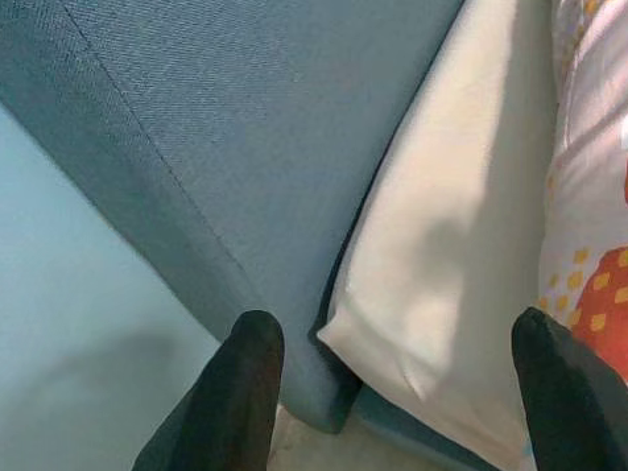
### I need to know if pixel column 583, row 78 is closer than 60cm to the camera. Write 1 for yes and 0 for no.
1

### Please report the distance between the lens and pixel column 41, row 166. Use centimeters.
30.0

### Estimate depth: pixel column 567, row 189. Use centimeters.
31.2

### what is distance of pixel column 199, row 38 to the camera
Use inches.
9.4

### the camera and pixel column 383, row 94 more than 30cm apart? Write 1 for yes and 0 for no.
1

